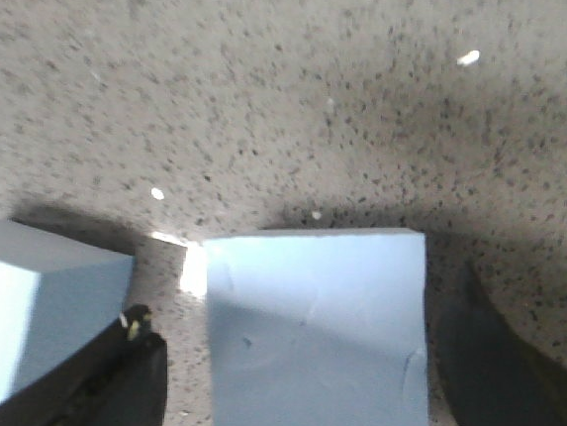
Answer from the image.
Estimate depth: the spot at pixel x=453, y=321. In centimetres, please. Around 10.4 centimetres.
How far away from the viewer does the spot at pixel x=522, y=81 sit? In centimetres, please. Around 17.3 centimetres.
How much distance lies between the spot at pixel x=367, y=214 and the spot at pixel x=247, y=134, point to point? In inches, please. Around 2.2 inches.
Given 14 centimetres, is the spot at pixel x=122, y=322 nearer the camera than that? Yep.
